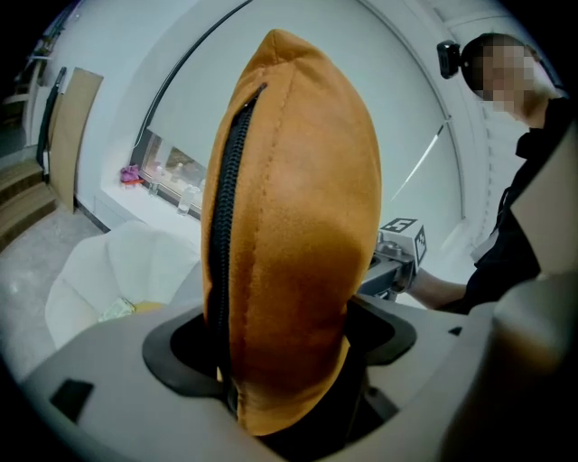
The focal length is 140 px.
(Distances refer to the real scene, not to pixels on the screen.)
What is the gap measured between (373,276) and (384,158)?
1.024 m

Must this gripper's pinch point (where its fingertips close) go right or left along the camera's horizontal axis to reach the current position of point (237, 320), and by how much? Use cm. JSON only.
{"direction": "left", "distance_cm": 3.1}

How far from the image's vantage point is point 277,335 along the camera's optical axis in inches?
2.25

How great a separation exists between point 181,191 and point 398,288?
132.5cm

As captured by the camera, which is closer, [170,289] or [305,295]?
[305,295]

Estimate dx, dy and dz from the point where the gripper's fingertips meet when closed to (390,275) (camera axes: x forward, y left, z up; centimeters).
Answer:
(3.8, -12.3, -0.6)

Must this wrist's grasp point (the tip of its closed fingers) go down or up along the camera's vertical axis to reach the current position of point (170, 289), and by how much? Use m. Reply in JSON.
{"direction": "down", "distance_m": 0.251}

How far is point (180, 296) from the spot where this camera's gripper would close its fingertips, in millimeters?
799

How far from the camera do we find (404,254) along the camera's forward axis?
0.550 feet

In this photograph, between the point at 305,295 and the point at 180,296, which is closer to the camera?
the point at 305,295

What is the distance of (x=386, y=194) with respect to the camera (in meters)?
0.909

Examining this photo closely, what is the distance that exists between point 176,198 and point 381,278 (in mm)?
1220

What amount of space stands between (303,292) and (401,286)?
20.9 centimetres

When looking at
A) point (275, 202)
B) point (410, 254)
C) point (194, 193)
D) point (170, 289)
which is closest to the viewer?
point (275, 202)

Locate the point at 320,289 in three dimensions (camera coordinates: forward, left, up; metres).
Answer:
(0.061, -0.015, -0.028)

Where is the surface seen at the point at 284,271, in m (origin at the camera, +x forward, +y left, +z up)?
(0.056, 0.002, -0.017)

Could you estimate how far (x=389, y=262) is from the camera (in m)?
0.164

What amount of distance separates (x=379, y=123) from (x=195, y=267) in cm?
144.1

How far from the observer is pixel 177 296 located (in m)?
0.559

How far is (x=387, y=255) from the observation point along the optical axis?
18.0 cm

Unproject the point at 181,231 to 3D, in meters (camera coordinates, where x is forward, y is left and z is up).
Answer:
(0.735, 0.686, -0.009)

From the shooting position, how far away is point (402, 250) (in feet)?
0.561

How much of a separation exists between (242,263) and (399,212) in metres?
1.390

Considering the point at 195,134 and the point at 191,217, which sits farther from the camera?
the point at 191,217

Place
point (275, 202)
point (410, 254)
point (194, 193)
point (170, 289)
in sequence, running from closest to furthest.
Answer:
point (275, 202) < point (410, 254) < point (170, 289) < point (194, 193)

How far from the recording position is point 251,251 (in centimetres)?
5.3

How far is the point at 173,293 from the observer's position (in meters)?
0.549
